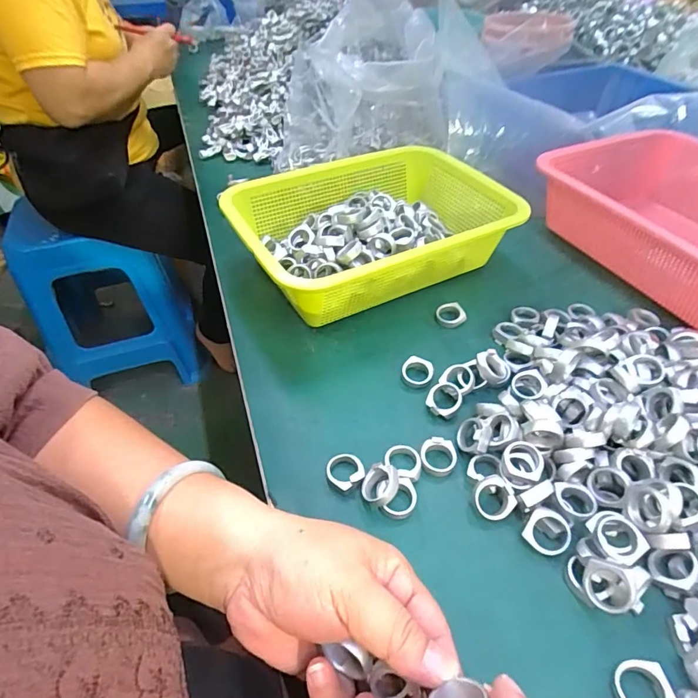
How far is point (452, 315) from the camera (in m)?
0.423
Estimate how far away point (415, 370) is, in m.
0.369
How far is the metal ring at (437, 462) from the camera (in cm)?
32.2
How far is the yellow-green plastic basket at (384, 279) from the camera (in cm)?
46.6
